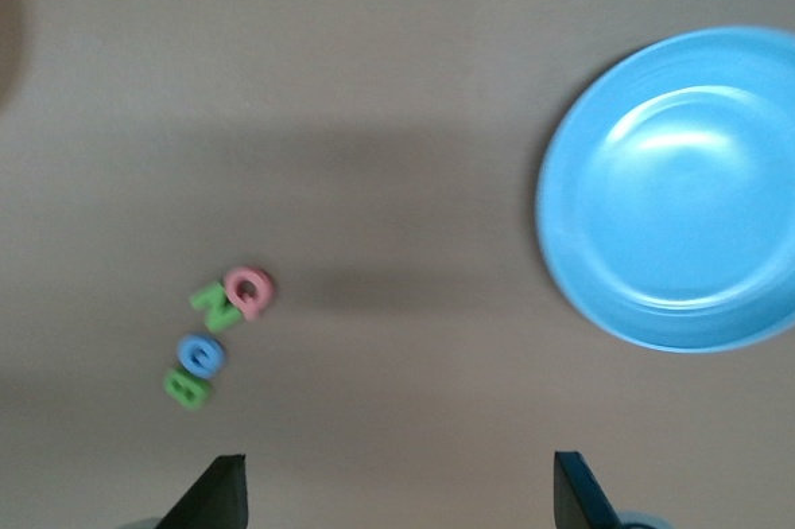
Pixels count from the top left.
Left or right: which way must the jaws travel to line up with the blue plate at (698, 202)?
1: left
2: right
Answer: 2
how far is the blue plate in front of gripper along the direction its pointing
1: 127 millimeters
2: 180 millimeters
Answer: 2
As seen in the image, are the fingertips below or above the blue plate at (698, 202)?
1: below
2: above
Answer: 1
